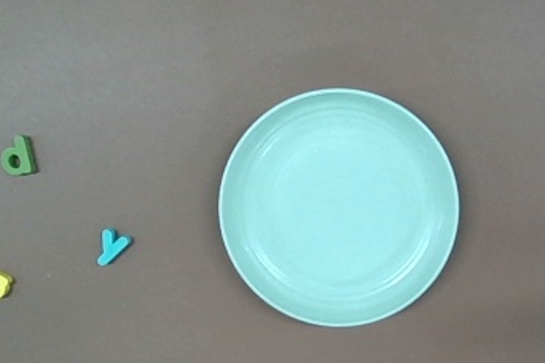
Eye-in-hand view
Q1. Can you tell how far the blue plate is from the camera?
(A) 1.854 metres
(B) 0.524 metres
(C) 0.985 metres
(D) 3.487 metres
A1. B

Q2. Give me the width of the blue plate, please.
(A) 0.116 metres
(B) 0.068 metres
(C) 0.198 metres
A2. C

